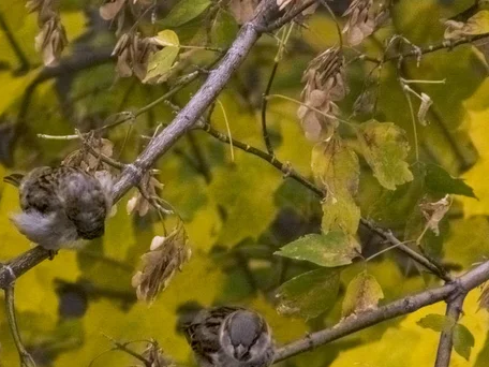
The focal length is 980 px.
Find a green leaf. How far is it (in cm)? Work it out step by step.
Pixel: (338, 186)
Edge pixels: (331, 142), (344, 232)
Size in pixels = sqrt((344 - 331)^2 + (232 - 142)^2) = 91 px
True size ≈ 8.3 cm
Depth = focal length * true size / size in pixels = 980 * 8.3 / 91 = 89.4 cm
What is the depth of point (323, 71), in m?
0.96
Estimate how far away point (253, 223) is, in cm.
132.1
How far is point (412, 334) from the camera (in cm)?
131.5
